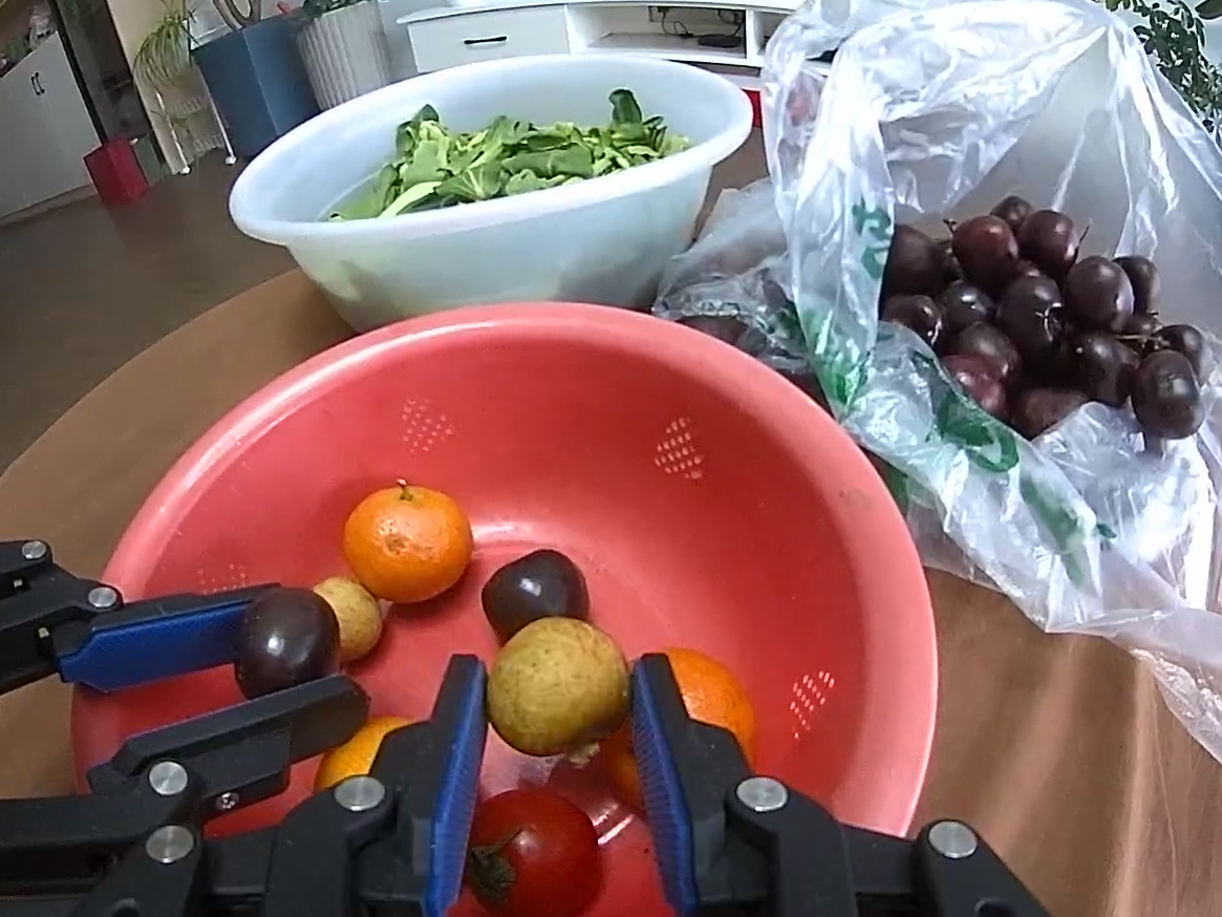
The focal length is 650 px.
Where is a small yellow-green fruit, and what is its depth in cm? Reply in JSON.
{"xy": [356, 614], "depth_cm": 16.9}
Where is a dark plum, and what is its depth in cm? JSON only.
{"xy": [286, 642], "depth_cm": 12.4}
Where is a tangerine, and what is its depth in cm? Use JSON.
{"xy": [407, 545], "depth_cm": 16.9}
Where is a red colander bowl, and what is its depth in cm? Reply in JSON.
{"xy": [765, 414], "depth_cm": 14.9}
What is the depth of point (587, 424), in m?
0.186
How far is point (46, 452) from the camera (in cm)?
27.7
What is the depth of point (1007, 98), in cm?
14.3
